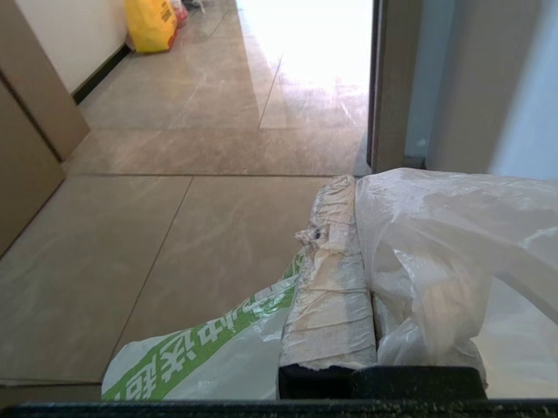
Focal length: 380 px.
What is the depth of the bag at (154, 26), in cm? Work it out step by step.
Physical size ≈ 22.1 cm
Endpoints: (128, 26), (176, 26)
Size in the image = 176 − 128 = 48 px
Distance = focal length × physical size ÷ size in the image = 380 × 22.1 ÷ 48 = 175.0 cm
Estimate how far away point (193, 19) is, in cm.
210.7
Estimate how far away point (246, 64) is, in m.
1.67
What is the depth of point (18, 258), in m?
0.95
